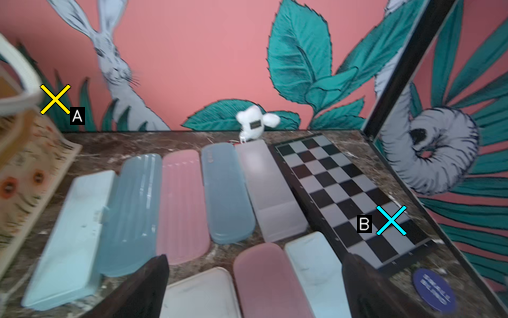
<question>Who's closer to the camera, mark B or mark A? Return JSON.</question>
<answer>{"estimate": "mark B"}</answer>
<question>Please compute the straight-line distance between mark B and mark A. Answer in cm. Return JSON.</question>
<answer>{"estimate_cm": 76.7}</answer>
